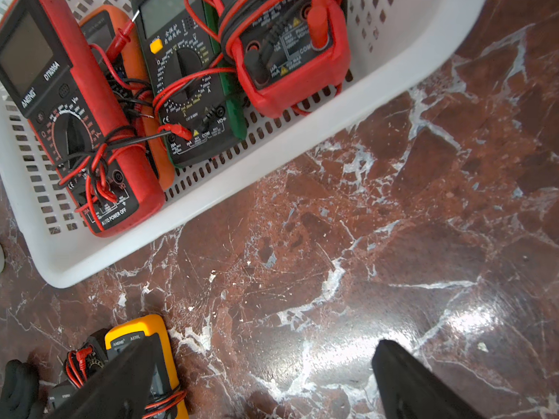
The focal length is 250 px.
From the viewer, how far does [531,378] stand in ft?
0.626

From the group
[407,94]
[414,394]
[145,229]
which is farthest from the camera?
[407,94]

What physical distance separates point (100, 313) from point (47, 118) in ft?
0.890

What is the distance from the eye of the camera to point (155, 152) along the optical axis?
0.773 feet

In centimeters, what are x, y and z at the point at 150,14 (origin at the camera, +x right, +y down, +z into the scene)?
(-12.4, -17.4, 22.5)

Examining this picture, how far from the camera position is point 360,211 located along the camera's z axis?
21.7 centimetres

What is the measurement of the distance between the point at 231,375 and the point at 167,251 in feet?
0.501

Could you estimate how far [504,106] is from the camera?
7.11 inches

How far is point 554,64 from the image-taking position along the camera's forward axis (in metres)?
0.171

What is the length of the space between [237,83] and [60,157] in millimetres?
171

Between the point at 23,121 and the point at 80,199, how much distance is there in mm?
105

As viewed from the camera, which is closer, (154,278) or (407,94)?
(407,94)

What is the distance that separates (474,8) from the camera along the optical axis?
0.096 m

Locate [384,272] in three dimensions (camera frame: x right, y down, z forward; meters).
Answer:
(0.088, 0.050, 0.215)

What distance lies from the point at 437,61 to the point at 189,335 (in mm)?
324

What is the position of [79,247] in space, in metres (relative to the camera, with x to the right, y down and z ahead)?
(-0.192, 0.034, 0.222)

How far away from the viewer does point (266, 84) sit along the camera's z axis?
16.4 cm

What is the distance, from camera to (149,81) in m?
0.235

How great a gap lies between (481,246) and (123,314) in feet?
1.336

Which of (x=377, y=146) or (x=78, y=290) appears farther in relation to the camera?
(x=78, y=290)

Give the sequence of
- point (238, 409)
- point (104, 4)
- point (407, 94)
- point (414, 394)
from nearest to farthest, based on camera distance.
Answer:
point (414, 394) < point (407, 94) < point (104, 4) < point (238, 409)

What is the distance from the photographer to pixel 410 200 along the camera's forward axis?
0.669 ft

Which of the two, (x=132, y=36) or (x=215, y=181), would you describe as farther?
(x=132, y=36)
